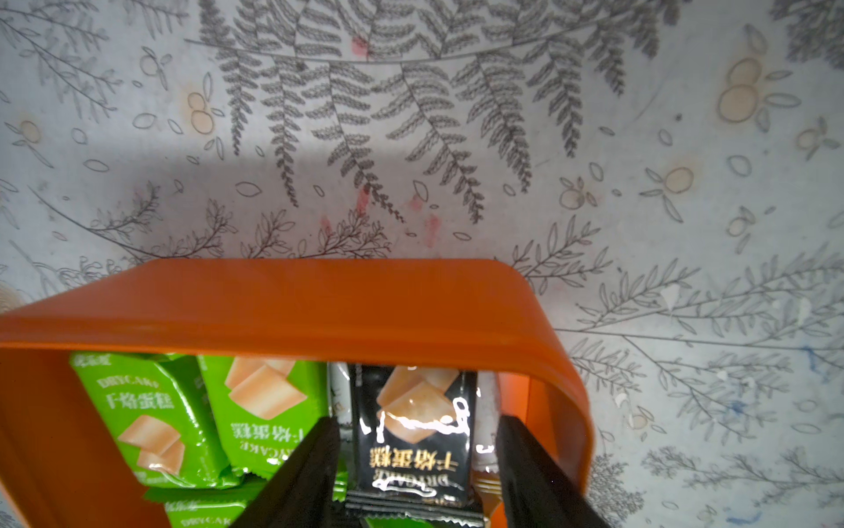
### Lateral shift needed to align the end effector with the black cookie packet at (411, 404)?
0.1 inches left.

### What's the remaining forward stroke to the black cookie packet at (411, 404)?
0.3 inches.

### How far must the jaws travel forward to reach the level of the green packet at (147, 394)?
0.7 inches.

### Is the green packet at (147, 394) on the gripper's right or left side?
Left.

